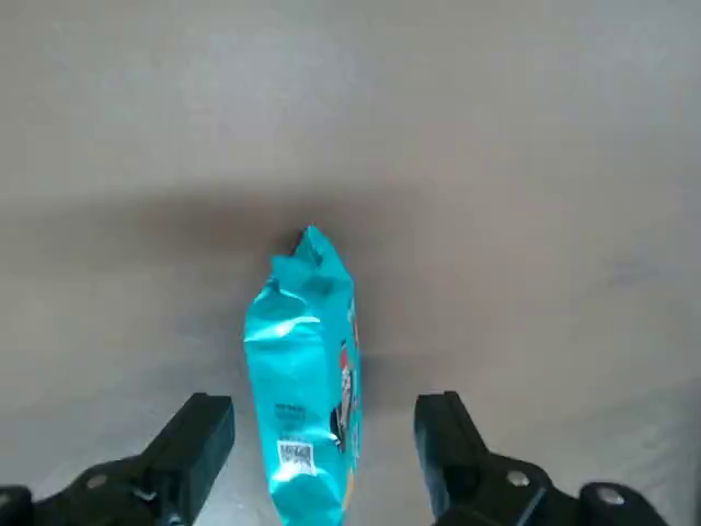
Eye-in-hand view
Question: Compute the depth of the shiny packet at (301, 382) in camera coordinates. In cm, please. Round it. Tell me briefly.
Answer: The camera is 15 cm from the shiny packet at (301, 382).

Question: Tell me how far it is between point (192, 390) and the shiny packet at (301, 382). In cm, please. Round it. Tell me briefly.
Answer: About 7 cm apart.

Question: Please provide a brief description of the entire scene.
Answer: A glossy turquoise packet stands on a plain greyish surface. Two black gripper fingers enter the view from the lower edge, one on either side of the packet. Soft shadows fall across the surface, and the rest of it is empty.

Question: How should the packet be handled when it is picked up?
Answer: It should be grasped gently by its sides so that the flexible wrapping is not crushed or torn.

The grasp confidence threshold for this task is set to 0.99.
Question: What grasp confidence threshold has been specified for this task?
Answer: 0.99

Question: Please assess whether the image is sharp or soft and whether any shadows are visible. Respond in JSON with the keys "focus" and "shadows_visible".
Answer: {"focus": "soft", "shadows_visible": true}

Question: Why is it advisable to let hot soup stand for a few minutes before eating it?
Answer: Allowing it to cool reduces the risk of burning one's mouth.

Question: Could you estimate how far point (192, 390) is from the camera, in cm? Round it. Tell me briefly.
Answer: 19 cm from the camera.

